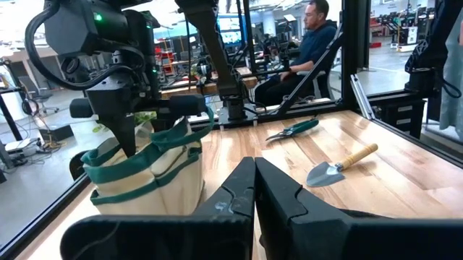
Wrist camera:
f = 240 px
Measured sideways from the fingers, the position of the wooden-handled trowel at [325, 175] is 6.7 inches to the right.
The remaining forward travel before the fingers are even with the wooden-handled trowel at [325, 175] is 11.9 inches.
